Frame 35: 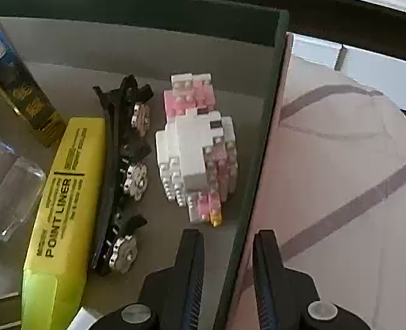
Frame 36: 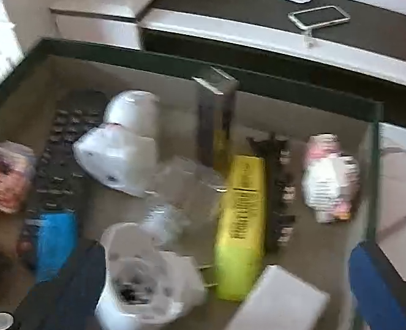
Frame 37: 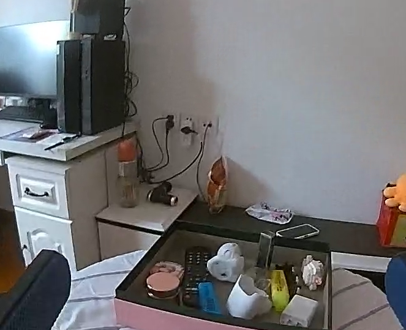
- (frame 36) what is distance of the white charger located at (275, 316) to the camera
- 7.3 inches.
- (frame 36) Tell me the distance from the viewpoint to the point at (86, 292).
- About 3.7 inches.
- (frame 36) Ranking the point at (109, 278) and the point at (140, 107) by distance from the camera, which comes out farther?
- The point at (140, 107) is further away.
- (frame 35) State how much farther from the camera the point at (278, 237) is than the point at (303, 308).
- The gap is 2.6 inches.
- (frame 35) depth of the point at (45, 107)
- Around 6.1 inches.
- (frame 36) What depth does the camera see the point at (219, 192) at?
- Looks like 9.7 inches.
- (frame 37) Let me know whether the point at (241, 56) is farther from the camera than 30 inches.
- Yep
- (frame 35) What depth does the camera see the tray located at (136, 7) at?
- That's 5.8 inches.
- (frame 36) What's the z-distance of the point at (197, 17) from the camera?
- The depth is 37.7 inches.
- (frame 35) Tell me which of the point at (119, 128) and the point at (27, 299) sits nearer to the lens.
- The closer one is the point at (27, 299).
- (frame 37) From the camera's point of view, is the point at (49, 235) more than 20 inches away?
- Yep
